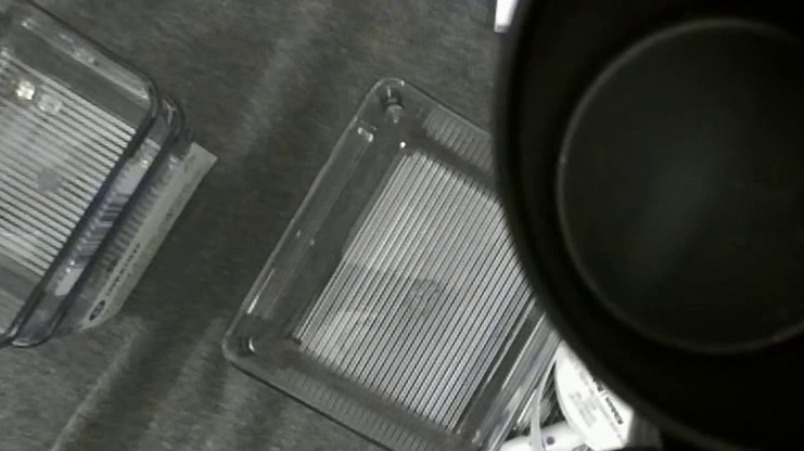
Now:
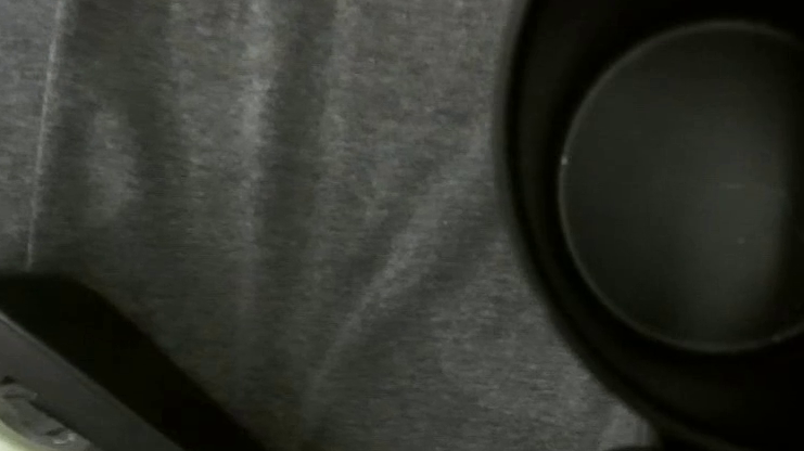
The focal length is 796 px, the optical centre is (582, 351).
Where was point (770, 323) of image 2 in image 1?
moved
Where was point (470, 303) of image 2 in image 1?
out of view
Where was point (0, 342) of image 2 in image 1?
out of view
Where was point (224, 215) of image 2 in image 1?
out of view
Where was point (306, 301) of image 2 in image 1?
out of view
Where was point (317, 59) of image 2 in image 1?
out of view
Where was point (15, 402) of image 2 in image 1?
out of view
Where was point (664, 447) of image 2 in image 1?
on the gripper
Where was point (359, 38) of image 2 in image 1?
out of view
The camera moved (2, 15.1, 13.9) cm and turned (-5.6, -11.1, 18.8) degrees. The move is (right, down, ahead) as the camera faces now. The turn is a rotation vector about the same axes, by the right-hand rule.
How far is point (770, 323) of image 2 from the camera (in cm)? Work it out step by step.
Same point in image 1: it moved, so can't triangulate
Depth: about 17.9 cm
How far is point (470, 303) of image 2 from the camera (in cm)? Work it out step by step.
Same point in image 1: out of view, so can't triangulate
Depth: about 25.5 cm
